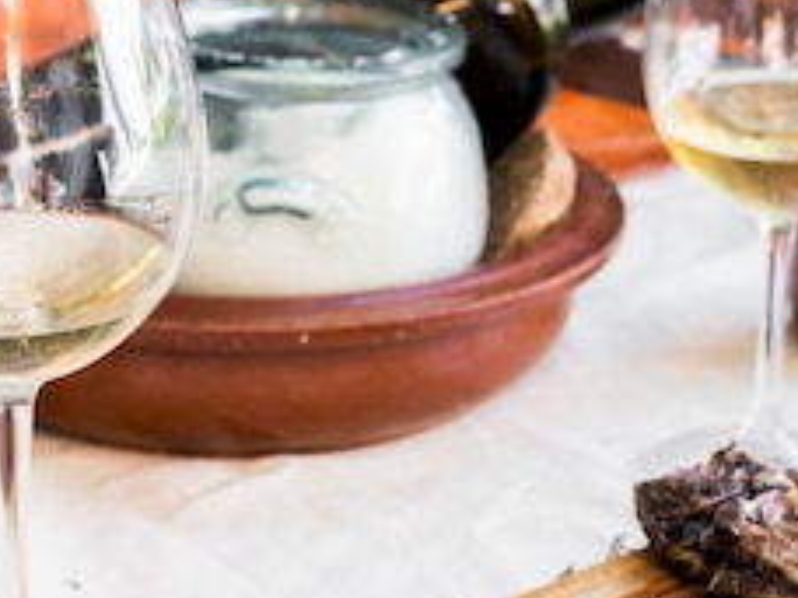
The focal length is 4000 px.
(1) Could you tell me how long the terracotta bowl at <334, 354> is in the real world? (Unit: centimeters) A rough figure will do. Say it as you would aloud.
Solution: twenty centimetres
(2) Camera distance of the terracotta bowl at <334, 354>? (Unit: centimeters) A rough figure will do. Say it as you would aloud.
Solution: one hundred thirty-six centimetres
